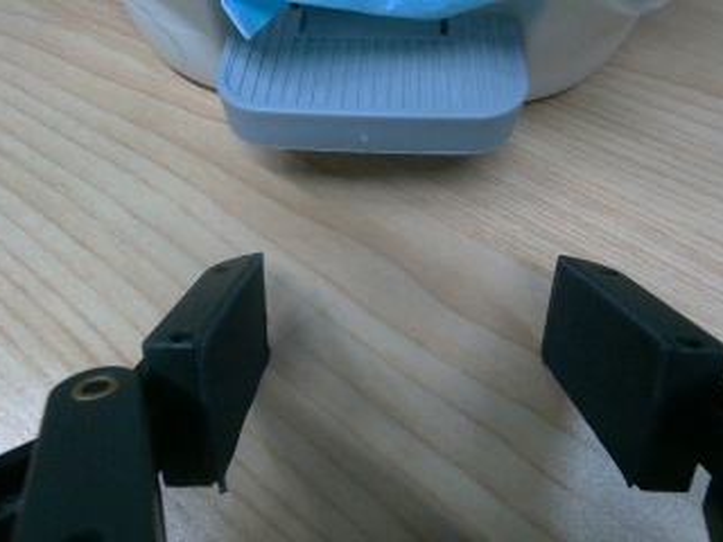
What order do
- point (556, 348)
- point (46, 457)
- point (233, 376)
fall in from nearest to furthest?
point (46, 457) → point (233, 376) → point (556, 348)

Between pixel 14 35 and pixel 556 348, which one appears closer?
pixel 556 348

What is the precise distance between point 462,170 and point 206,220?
0.069m

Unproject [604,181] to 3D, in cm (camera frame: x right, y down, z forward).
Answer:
(6.5, -2.4, 13.1)

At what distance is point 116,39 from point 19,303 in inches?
3.80

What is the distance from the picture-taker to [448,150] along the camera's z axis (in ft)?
0.356

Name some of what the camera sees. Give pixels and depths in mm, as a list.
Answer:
- ribbed grey foot pedal (373, 84): 106 mm

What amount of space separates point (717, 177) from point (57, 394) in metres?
0.157

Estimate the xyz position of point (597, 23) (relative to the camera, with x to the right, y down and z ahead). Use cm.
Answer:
(5.6, -5.9, 11.7)

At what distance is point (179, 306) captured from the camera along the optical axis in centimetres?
7.3

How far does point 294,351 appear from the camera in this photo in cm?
10.8

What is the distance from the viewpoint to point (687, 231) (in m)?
0.123

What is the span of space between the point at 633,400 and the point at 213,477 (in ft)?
0.197

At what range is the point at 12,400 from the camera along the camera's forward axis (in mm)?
102

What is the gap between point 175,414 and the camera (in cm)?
6.6

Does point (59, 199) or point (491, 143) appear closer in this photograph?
point (491, 143)

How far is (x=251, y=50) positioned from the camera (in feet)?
0.365

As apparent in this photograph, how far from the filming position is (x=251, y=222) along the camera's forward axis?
12.5 centimetres
